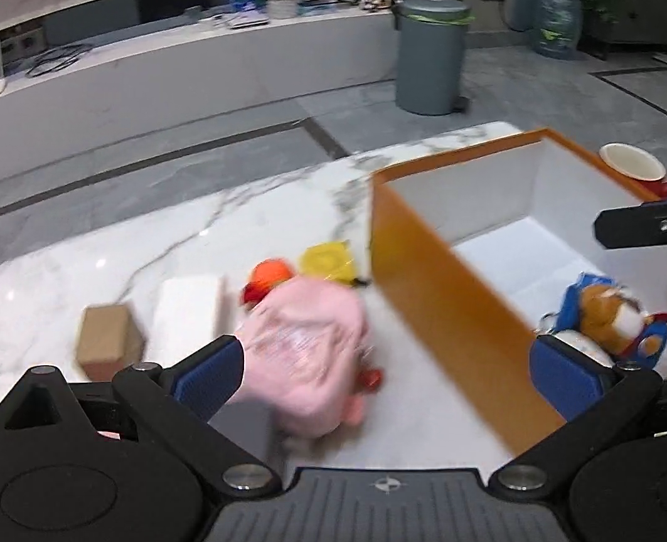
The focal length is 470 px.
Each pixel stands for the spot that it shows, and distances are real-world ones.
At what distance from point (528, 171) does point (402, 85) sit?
1.168 m

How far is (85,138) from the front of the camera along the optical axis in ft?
4.497

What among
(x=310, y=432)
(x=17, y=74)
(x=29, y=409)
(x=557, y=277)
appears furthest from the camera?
(x=17, y=74)

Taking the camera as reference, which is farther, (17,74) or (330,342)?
(17,74)

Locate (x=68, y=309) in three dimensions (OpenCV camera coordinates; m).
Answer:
(-0.250, 0.040, 0.392)

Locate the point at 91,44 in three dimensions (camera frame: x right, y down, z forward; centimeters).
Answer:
(-89.9, -78.3, 139.4)

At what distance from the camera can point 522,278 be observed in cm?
39.8

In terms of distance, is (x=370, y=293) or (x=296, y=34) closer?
(x=370, y=293)

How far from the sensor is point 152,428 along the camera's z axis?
0.078 metres

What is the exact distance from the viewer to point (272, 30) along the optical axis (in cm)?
141.3

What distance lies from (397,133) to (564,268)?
107.2 cm

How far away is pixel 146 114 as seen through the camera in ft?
4.648

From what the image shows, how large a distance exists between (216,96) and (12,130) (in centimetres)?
72.4

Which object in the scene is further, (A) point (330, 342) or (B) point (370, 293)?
(B) point (370, 293)

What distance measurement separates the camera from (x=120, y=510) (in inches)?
2.12

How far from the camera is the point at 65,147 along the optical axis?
1.358 meters

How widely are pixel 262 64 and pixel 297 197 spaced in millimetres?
1172

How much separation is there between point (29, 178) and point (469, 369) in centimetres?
154.6

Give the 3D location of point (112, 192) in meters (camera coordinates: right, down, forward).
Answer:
(-0.629, -0.210, 1.216)

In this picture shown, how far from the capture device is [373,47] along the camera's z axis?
1.590 m

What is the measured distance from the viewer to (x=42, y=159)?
52.89 inches

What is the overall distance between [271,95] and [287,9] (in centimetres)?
31.6

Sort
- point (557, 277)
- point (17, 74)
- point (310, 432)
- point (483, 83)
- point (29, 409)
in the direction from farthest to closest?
1. point (483, 83)
2. point (17, 74)
3. point (557, 277)
4. point (310, 432)
5. point (29, 409)
